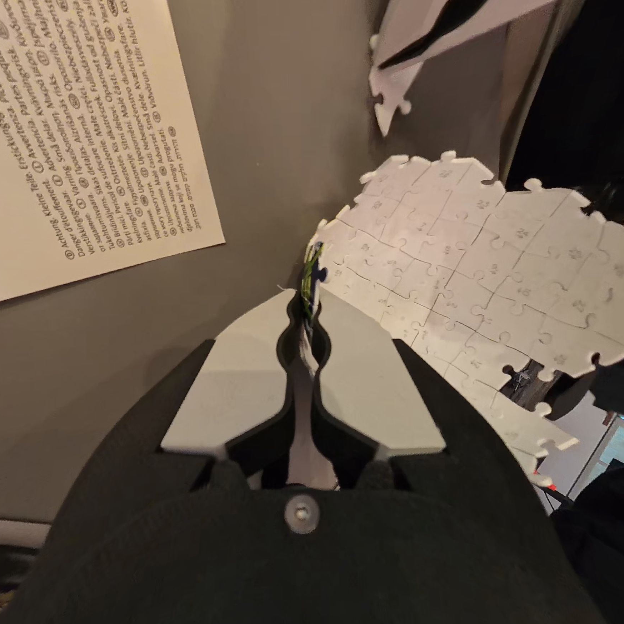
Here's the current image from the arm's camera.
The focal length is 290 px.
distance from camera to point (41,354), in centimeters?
10.1 cm
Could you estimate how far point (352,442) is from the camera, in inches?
2.6 in
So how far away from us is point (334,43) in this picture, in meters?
0.125 m
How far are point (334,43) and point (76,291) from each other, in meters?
0.145 m
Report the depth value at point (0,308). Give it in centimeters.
9.1 cm
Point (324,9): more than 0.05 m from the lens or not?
yes
